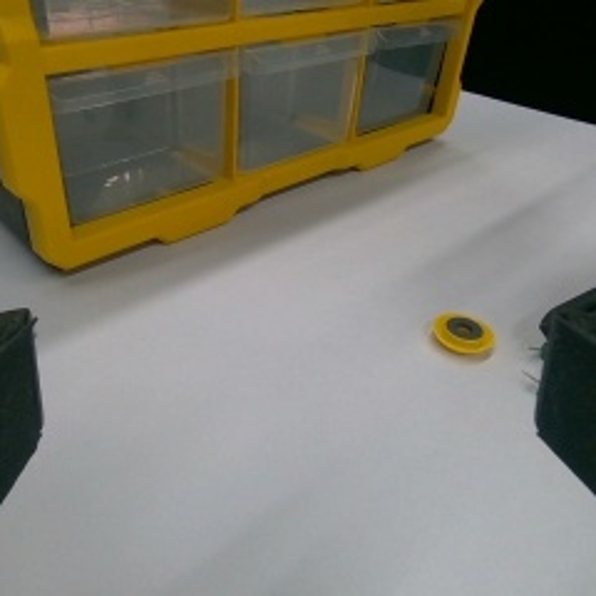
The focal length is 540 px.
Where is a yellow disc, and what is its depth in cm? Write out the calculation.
Pixel: (463, 334)
Edge pixels: (433, 334), (492, 334)
Apparent size = 492 - 433 = 59 px
True size ≈ 2.9 cm
Depth = focal length * true size / apparent size = 540 * 2.9 / 59 = 26.5 cm
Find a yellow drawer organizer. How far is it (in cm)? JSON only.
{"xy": [137, 112], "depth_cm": 29.5}
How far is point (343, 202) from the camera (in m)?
0.391
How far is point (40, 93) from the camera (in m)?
0.242
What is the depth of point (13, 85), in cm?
23.3
